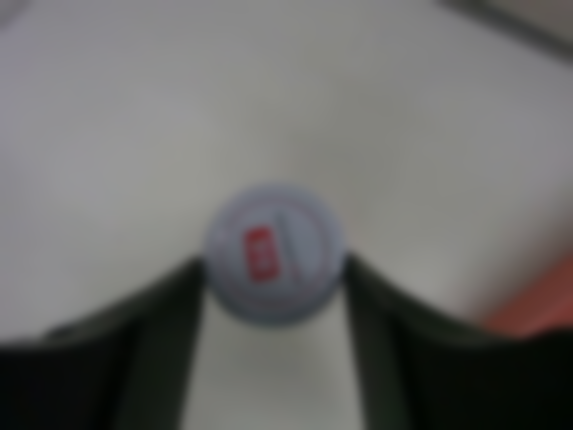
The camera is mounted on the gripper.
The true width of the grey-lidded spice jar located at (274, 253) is 58 millimeters.
